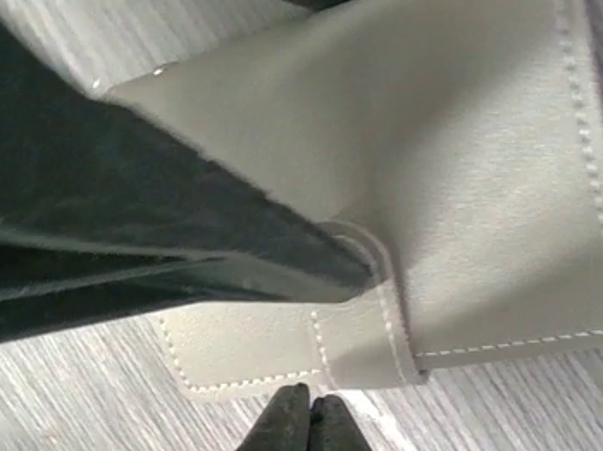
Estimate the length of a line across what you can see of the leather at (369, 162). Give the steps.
Real span ~ 7.6 cm
Edges: (340, 7), (411, 382)
Apparent span = sqrt((411 - 340)**2 + (382 - 7)**2) = 382 px
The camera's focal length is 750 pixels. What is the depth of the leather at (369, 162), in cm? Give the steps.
Depth = focal length * real span / apparent span = 750 * 7.6 / 382 = 14.9 cm
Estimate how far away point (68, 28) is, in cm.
18.8
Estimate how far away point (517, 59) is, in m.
0.13
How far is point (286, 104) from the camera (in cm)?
15.0
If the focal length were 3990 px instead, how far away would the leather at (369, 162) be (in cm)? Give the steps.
Depth = focal length * real span / apparent span = 3990 * 7.6 / 382 = 79.4 cm
